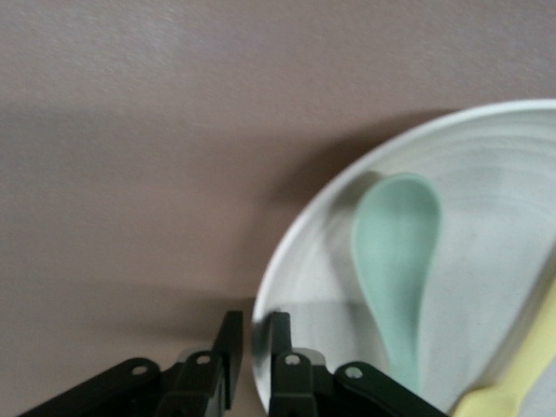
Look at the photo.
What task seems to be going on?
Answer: Gripping a plate by its rim
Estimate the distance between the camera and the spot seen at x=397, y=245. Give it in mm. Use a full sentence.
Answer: From the look of it, the spot seen at x=397, y=245 is 145 mm from the camera.
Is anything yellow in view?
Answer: Yes, part of a yellow utensil is in view.
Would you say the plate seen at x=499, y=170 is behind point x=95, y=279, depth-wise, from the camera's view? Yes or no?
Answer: no
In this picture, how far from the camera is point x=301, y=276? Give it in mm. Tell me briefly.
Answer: The camera sees point x=301, y=276 at a depth of 154 mm.
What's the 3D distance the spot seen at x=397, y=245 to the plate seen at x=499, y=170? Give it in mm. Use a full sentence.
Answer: The real-world distance between the spot seen at x=397, y=245 and the plate seen at x=499, y=170 is approximately 51 mm.
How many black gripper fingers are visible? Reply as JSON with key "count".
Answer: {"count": 2}
